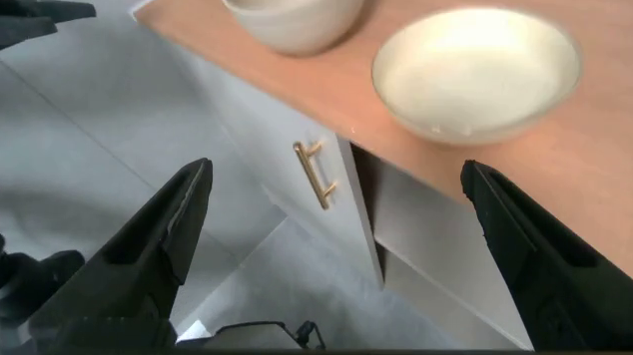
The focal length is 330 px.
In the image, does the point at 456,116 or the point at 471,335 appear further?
the point at 471,335

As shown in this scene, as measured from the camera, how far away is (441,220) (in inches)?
22.99

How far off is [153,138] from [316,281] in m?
0.613

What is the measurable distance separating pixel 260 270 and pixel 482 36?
3.128 ft

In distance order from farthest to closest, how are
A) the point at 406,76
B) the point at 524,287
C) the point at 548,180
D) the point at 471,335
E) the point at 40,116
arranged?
the point at 471,335 → the point at 40,116 → the point at 406,76 → the point at 548,180 → the point at 524,287

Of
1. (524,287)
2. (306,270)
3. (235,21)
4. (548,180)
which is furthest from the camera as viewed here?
(306,270)

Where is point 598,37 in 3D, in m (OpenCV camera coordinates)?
(0.218, -0.109, 0.254)

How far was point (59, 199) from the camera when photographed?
0.612 metres

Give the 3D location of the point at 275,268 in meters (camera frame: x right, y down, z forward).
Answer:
(-0.132, 0.292, 1.053)

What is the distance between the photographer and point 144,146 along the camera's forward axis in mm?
665

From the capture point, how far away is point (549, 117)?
21.9 centimetres

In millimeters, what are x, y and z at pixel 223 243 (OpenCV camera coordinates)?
(-282, 201, 995)

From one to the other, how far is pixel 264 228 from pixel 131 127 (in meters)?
0.565

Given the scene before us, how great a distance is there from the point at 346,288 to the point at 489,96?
818mm

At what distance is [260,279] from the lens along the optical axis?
3.432ft

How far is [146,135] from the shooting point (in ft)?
2.152

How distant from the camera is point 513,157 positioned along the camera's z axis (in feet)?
0.679

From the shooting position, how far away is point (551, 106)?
210 mm

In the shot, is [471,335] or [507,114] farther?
[471,335]

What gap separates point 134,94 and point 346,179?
449 mm

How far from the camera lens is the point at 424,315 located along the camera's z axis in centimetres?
76.5

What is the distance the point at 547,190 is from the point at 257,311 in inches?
37.35
